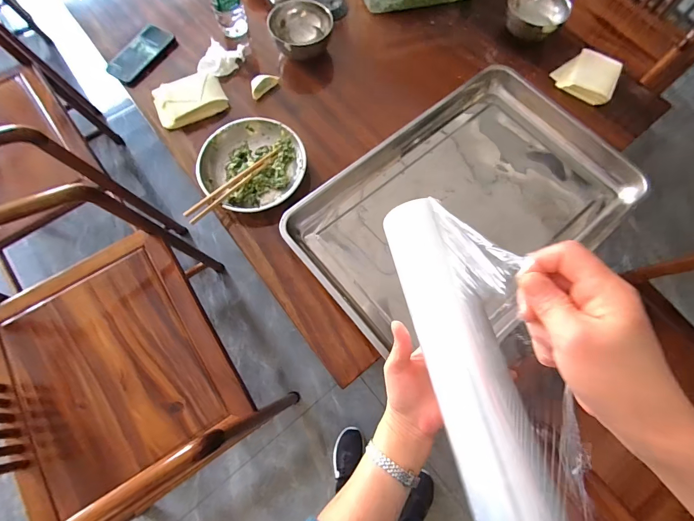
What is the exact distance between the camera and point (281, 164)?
644 mm

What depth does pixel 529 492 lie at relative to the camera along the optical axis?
262 mm

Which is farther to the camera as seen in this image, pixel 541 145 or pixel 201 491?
pixel 201 491

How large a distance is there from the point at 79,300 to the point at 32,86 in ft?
2.081

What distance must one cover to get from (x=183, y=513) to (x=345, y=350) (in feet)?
3.050

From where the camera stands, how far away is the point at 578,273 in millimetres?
213

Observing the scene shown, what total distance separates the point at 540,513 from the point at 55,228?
1.468 meters

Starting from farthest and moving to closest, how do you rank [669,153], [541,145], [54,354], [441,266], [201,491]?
[669,153], [201,491], [54,354], [541,145], [441,266]

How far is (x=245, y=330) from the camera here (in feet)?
3.896

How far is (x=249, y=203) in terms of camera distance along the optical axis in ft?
2.066

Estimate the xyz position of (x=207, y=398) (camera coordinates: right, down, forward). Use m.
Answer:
(-0.315, 0.311, 0.773)

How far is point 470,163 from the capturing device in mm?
663

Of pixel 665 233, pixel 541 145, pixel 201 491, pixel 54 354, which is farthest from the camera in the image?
pixel 665 233

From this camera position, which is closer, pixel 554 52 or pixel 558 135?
pixel 558 135

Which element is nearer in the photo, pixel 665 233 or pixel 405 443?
pixel 405 443

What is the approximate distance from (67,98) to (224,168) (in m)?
0.900

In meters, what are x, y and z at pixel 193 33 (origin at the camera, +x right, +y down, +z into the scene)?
(-0.342, -0.507, 0.764)

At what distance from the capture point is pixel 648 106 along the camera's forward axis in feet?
2.317

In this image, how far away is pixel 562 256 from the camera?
21.9 centimetres

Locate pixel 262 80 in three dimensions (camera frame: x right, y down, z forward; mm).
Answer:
(-173, -366, 695)

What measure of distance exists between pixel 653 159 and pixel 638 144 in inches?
12.33

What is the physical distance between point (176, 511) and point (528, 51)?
1.569 meters

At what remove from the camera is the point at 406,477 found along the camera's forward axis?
332 millimetres
